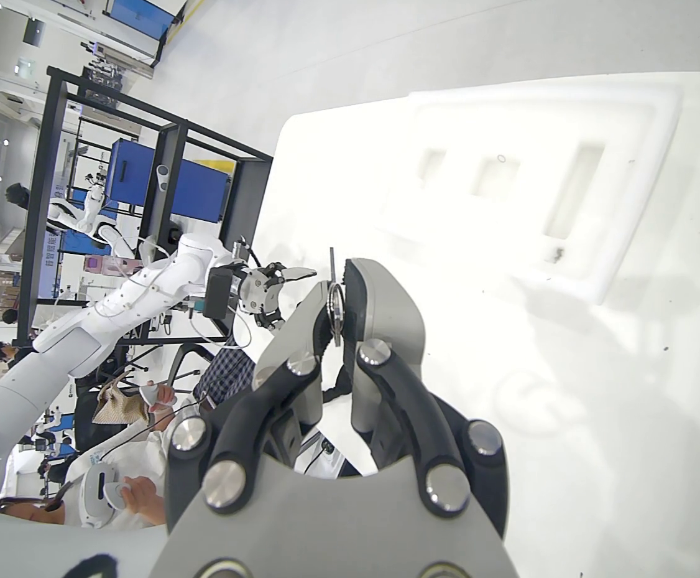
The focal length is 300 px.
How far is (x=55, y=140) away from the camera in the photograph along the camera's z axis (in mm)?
821

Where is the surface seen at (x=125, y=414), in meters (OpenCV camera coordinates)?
(-1.400, 0.777, 1.783)

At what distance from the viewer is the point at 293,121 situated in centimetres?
68.7

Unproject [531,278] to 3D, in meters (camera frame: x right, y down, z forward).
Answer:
(0.182, -0.011, 0.295)

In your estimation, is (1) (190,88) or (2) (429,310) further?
(1) (190,88)

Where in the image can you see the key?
(333, 261)

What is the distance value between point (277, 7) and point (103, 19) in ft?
12.911

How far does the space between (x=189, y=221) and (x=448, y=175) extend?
316.5 centimetres

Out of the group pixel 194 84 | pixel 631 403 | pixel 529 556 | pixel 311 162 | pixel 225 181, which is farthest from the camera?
pixel 194 84

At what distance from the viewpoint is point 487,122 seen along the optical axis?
34.1 centimetres

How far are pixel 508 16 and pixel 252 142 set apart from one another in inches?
70.84

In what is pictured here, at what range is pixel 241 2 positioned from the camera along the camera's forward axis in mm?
2640

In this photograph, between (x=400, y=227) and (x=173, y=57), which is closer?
(x=400, y=227)

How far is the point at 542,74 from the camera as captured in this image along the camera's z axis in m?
0.866

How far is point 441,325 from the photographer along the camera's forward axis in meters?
0.403

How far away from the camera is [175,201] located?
197.1cm

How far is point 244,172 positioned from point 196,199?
3.122 feet

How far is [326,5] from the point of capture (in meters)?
1.676
